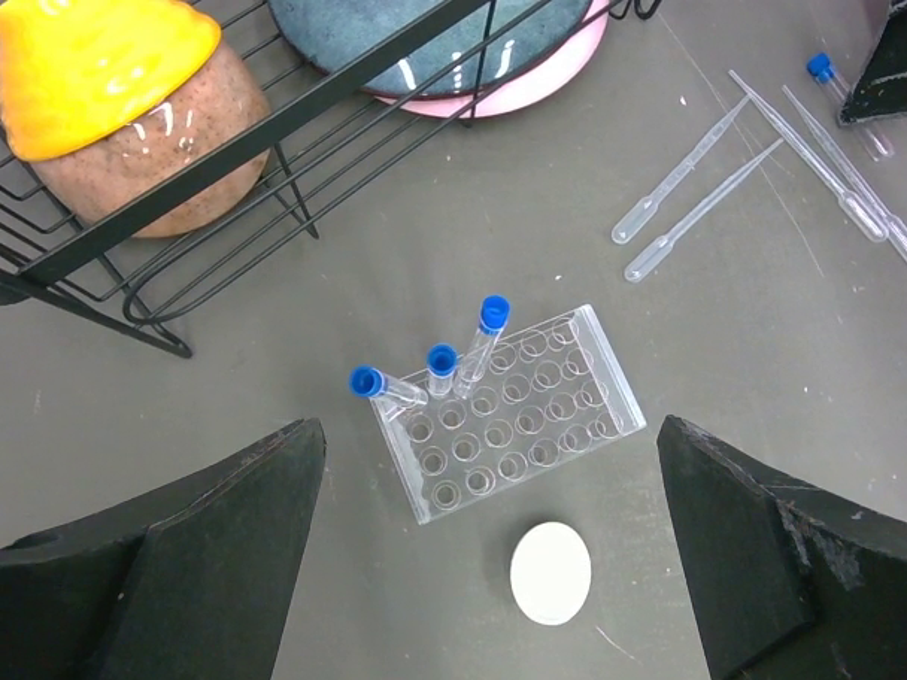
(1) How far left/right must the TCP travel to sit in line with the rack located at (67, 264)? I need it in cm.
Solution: Something like 14.6 cm left.
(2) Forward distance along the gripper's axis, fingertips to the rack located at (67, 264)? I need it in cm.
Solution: Approximately 7.0 cm.
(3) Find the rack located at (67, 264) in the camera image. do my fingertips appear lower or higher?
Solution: In the camera image, the fingertips appear lower than the rack located at (67, 264).
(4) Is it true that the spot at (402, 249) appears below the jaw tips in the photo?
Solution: No.
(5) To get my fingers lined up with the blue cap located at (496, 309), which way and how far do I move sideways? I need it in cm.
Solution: 0.3 cm right or so.
